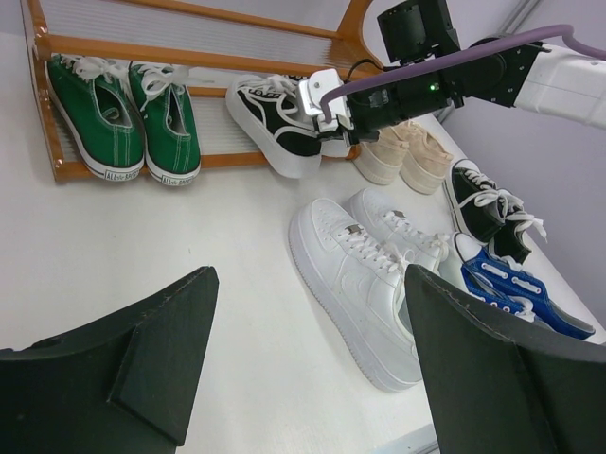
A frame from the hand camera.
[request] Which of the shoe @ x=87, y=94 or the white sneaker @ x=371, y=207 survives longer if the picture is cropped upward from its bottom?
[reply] The shoe
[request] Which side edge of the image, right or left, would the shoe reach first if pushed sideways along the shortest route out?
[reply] Left
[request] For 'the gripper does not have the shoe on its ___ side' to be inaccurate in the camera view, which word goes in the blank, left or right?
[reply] Left
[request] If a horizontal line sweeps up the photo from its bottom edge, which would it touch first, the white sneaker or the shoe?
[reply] The white sneaker
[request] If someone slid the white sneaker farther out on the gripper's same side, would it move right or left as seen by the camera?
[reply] Right
